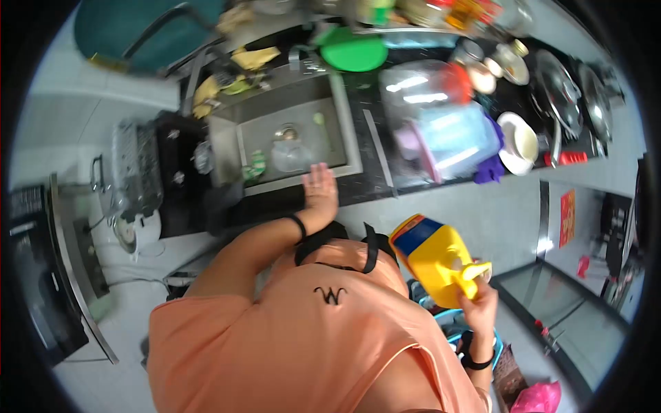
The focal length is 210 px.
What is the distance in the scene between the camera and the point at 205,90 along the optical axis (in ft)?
1.944

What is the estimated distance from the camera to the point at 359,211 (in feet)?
4.960

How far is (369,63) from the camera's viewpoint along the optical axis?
459 millimetres

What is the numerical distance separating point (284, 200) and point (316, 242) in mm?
212

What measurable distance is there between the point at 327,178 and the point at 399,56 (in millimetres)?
439

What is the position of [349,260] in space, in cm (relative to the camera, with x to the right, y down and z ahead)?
(4.2, 11.5, 43.9)

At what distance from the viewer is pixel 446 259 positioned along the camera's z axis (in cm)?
33.0

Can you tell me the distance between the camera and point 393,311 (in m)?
0.241

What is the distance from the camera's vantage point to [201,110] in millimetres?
601

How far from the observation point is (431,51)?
0.498 m

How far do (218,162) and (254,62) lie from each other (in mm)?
381

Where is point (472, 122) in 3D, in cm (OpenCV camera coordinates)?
(39.9, -23.6, 45.8)

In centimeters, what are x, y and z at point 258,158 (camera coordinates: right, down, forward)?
(-27.7, -18.8, 77.6)

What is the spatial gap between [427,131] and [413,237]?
0.285 m

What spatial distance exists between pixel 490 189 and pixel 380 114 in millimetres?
1267

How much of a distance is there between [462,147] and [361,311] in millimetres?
506

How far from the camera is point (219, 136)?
67.5 cm

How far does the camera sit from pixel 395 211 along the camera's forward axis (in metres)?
1.343
